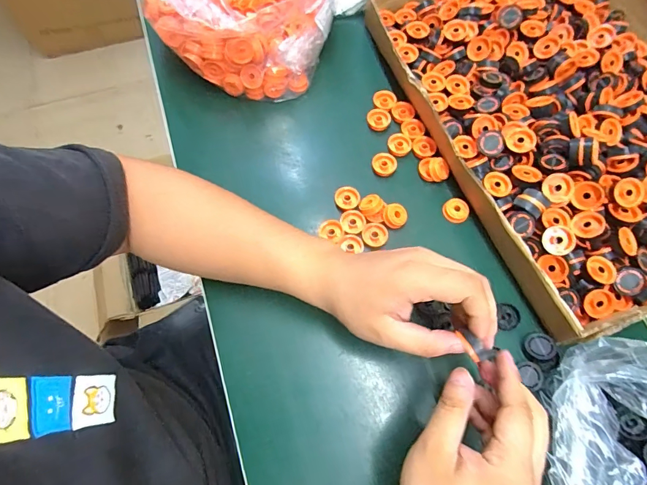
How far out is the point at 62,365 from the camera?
0.27 m

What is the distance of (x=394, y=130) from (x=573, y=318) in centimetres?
26.4

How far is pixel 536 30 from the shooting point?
440 millimetres

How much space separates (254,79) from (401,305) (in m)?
0.32

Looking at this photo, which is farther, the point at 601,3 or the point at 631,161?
the point at 601,3

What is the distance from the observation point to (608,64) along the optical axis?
1.384ft

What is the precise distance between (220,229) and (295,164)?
0.461ft

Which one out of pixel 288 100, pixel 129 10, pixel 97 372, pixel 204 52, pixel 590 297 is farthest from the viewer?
pixel 129 10

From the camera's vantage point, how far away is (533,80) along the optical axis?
0.43m

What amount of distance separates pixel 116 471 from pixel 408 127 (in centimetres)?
42.5

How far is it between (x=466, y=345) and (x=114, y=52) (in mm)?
1787

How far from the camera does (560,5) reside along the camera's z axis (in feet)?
1.57

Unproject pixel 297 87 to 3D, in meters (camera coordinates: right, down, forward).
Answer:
(-0.032, -0.189, 0.469)

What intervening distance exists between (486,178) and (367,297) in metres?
0.19

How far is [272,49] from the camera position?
16.84 inches

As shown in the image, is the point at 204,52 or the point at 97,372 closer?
the point at 97,372

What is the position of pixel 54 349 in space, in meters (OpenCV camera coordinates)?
(-0.181, 0.072, 0.259)

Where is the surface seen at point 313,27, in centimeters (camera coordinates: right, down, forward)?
(-1.1, -24.5, 43.7)

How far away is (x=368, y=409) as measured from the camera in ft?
1.14

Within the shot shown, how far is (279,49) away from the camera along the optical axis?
1.408 feet

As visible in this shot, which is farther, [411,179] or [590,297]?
[411,179]

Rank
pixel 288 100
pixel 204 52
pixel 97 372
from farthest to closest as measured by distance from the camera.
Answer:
1. pixel 288 100
2. pixel 204 52
3. pixel 97 372

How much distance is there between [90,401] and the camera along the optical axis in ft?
0.95
